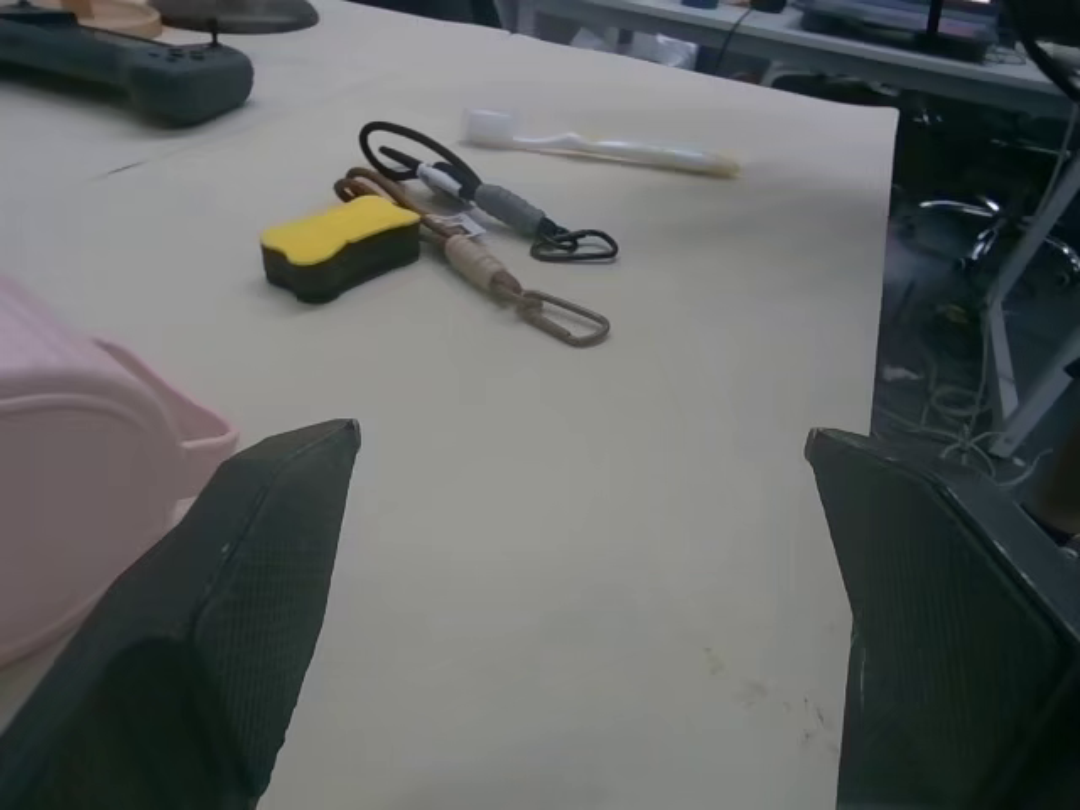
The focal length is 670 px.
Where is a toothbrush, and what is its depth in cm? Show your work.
Location: (490, 127)
Edges: (465, 125), (731, 159)
Size in the image = √((731 − 465)² + (159 − 125)²) = 268 px
Actual size ≈ 17.1 cm
Depth = focal length × actual size ÷ size in the image = 670 × 17.1 ÷ 268 = 42.8 cm
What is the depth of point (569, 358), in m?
0.251
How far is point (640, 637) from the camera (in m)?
0.167
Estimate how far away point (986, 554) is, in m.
0.064
